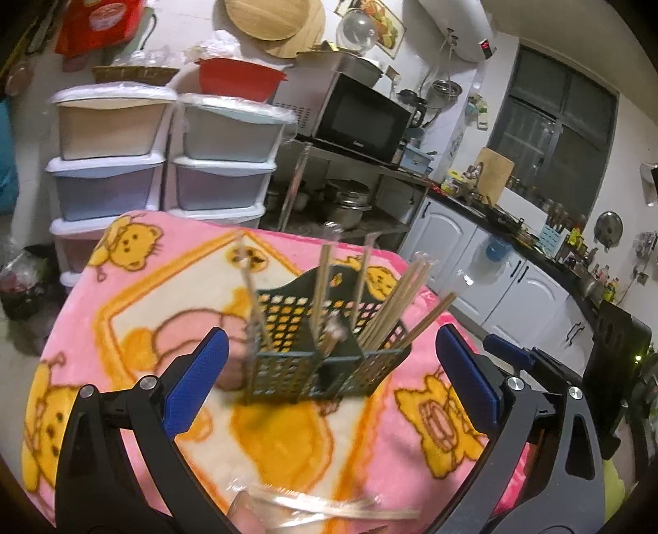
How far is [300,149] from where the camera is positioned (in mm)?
757

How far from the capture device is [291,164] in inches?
47.74

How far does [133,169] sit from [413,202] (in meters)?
1.661

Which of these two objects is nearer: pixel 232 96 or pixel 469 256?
pixel 232 96

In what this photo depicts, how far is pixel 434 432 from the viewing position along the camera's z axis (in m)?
0.284

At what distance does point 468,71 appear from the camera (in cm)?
139.2

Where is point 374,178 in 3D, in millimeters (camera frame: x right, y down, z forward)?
(346, -617, 1796)

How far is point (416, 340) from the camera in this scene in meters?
0.456

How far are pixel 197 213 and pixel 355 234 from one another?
2.585ft

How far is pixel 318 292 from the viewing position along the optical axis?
26.3 cm

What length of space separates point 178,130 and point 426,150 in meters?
1.850

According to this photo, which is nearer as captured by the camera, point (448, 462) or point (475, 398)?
point (475, 398)

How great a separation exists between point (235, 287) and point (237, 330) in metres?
0.099

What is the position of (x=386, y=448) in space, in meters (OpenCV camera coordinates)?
(0.074, 0.236, 0.250)

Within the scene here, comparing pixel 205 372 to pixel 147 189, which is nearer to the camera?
pixel 205 372

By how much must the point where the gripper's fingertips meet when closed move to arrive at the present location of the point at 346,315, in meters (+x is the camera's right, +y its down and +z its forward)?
(0.023, 0.032, 0.178)

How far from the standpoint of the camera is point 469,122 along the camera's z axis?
174.1 cm

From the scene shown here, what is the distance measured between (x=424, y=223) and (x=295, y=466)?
5.667ft

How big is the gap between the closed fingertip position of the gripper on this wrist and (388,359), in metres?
0.179

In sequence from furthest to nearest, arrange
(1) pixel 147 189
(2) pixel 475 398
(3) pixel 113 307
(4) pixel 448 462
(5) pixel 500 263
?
(5) pixel 500 263 → (1) pixel 147 189 → (3) pixel 113 307 → (4) pixel 448 462 → (2) pixel 475 398

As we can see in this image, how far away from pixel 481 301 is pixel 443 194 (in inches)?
30.88

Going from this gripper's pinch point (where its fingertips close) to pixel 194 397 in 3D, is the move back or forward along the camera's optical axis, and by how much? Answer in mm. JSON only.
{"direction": "back", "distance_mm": 56}

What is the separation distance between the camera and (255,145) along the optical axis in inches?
26.16

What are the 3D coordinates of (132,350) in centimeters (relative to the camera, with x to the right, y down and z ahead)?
(-25.0, 11.4, 23.8)

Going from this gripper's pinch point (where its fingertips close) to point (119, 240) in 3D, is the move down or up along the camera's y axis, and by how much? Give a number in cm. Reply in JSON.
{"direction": "up", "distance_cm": 7.7}

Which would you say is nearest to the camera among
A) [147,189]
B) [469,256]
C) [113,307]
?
[113,307]

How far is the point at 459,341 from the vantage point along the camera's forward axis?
0.093 metres
